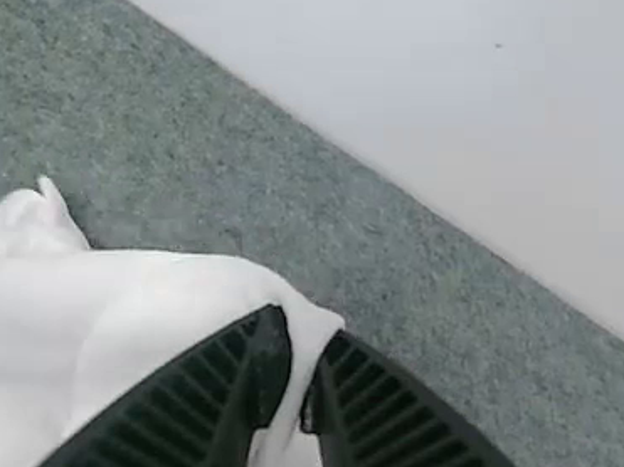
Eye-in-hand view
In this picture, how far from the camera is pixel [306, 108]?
47.2 centimetres

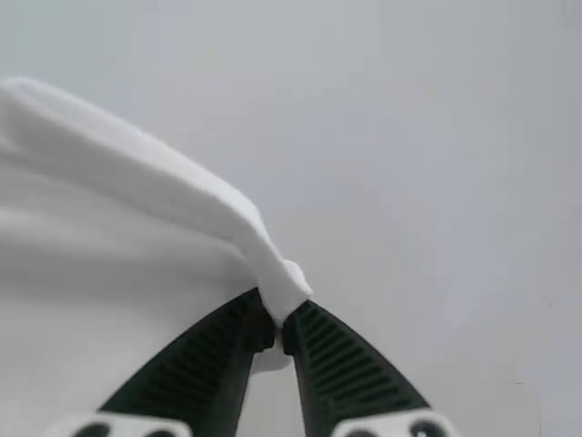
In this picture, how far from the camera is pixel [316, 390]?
8.8 centimetres

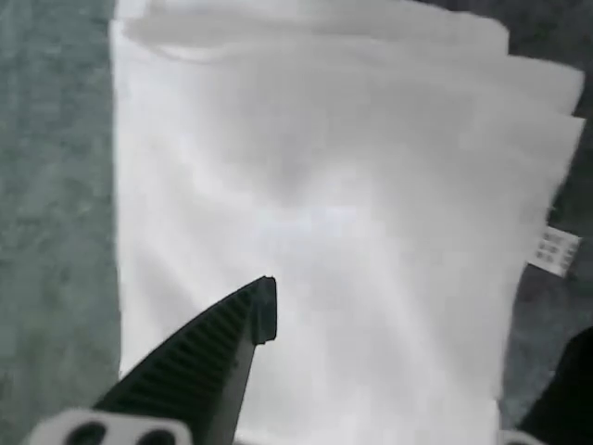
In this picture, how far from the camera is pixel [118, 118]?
16.9 centimetres

